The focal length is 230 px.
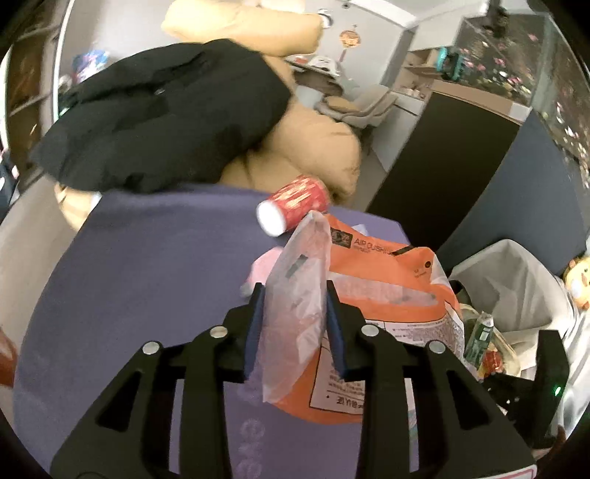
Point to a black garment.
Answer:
[162, 114]

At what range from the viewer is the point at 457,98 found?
1.362ft

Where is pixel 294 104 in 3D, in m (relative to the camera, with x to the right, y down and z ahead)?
(0.005, -0.394, 0.599)

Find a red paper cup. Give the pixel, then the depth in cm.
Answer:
[295,207], 28.7 cm

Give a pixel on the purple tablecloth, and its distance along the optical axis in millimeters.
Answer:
[147, 279], 206 millimeters

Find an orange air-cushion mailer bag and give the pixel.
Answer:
(372, 316)

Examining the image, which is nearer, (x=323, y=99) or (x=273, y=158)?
(x=273, y=158)

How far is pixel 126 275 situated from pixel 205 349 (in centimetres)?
20.7

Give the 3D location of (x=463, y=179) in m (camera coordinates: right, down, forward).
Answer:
(0.384, -0.124, 0.392)

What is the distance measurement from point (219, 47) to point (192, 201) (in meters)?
0.527

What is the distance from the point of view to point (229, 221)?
30.6cm

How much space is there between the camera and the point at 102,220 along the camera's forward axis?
0.780 ft

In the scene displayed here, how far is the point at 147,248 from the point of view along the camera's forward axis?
0.234 meters

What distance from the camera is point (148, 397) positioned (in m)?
0.041

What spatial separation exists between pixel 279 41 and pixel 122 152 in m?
0.749

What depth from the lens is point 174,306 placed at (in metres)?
0.197

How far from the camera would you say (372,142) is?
280.2cm

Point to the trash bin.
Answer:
[508,290]

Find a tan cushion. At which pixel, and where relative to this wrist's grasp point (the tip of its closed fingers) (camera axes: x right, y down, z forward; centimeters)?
[313,147], offset (4.6, -22.7, 33.8)

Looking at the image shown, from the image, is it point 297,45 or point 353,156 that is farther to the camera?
point 297,45

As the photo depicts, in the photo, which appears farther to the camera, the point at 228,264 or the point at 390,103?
the point at 390,103

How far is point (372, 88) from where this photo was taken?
179.7 centimetres

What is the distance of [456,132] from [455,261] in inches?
13.14
